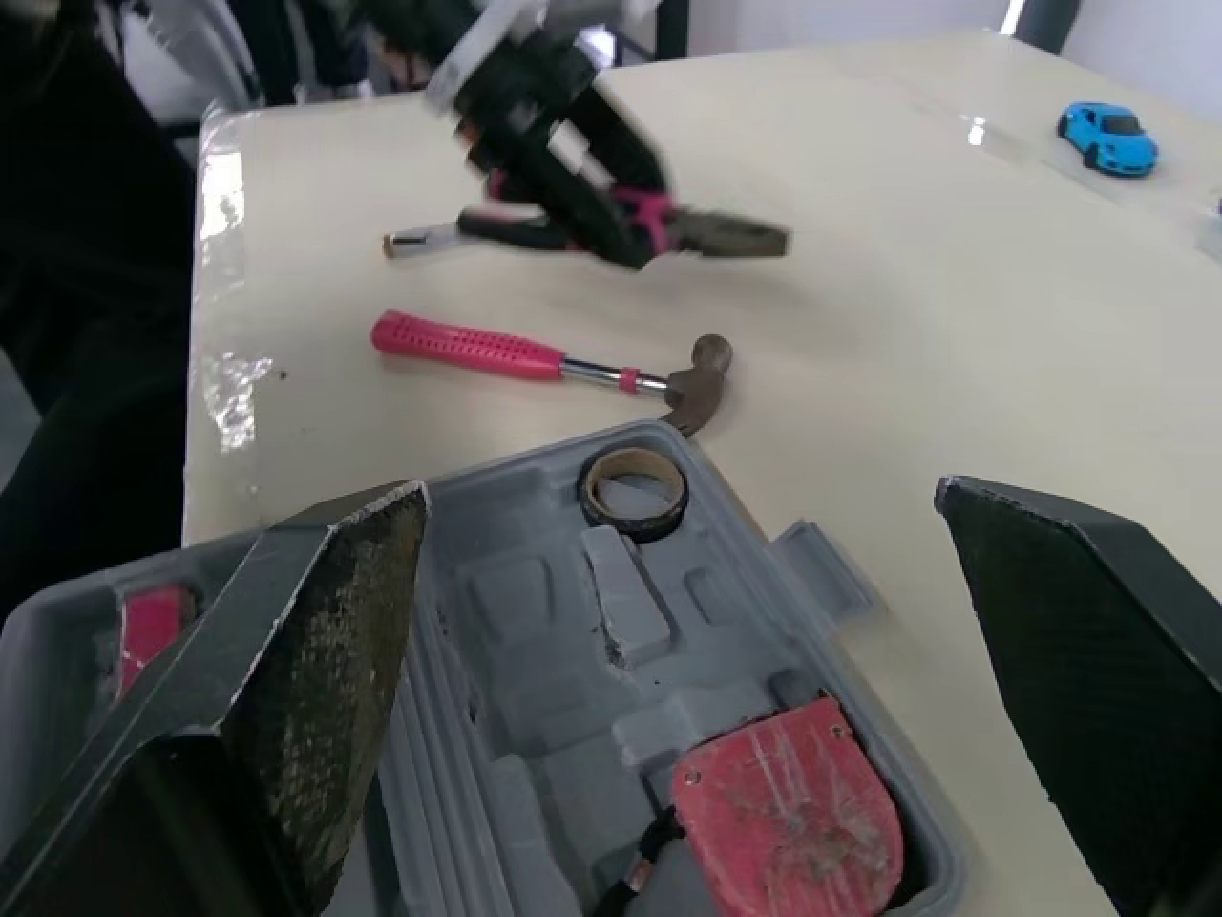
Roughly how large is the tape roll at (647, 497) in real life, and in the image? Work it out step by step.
Actual size: about 4.3 cm
Endpoints: (583, 471), (684, 513)
Size in the image = sqrt((684 - 583)^2 + (513 - 471)^2) = 109 px
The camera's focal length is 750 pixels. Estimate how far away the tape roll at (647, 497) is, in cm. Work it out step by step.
Distance from the camera = focal length * actual size / size in the image = 750 * 4.3 / 109 = 29.6 cm
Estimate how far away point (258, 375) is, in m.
0.380
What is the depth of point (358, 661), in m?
0.075
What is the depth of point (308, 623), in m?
0.065
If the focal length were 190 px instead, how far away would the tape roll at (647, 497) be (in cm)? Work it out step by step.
Distance from the camera = focal length * actual size / size in the image = 190 * 4.3 / 109 = 7.5 cm
